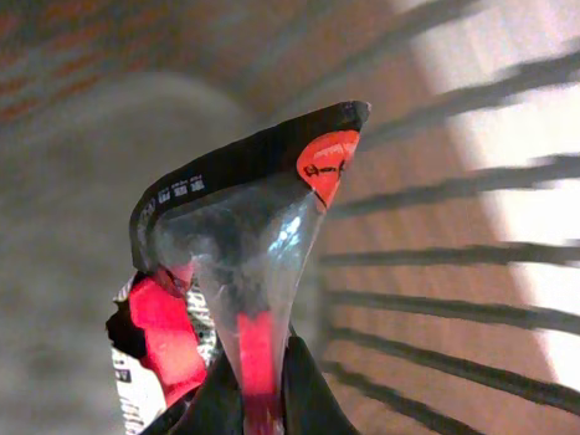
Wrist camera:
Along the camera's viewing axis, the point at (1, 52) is 15.0 centimeters out.
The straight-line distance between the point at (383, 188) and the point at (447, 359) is 9.9 centimeters.
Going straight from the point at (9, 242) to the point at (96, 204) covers 4.8 centimeters.
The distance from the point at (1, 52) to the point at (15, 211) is 9.2 centimeters.
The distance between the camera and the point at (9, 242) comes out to 20.7 centimeters.
